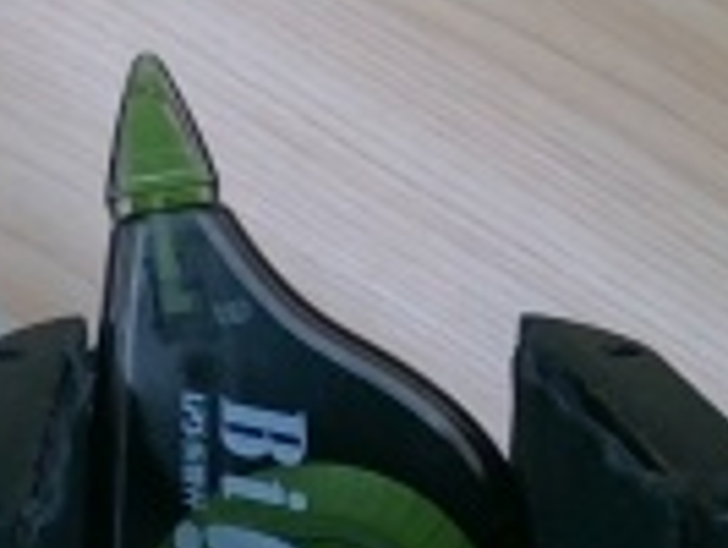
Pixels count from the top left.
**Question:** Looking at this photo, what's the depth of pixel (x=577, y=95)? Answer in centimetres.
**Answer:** approximately 26.5 cm

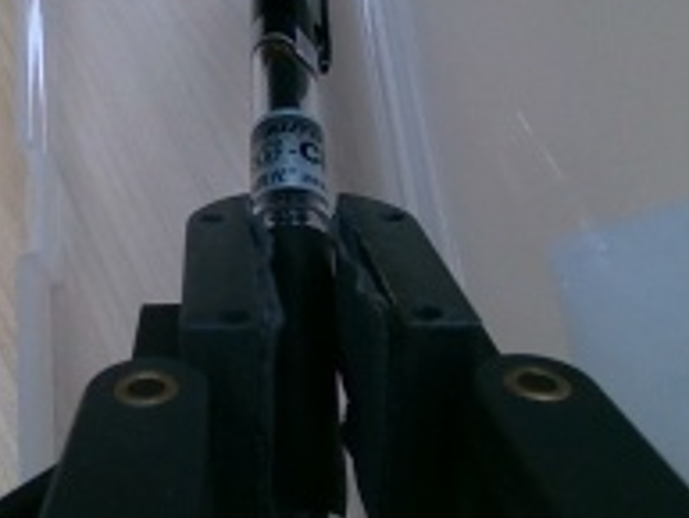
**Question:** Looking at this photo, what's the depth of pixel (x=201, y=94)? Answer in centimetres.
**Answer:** approximately 16.7 cm

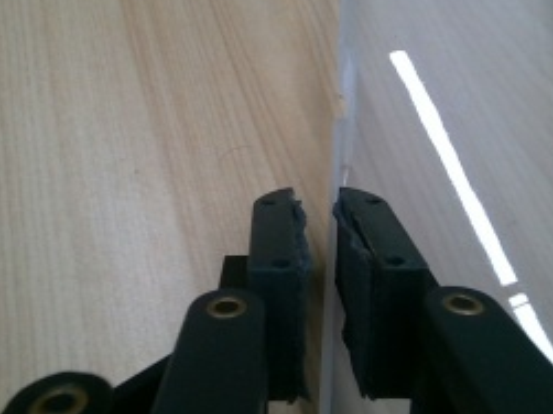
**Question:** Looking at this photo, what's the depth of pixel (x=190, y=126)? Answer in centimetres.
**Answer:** approximately 13.3 cm

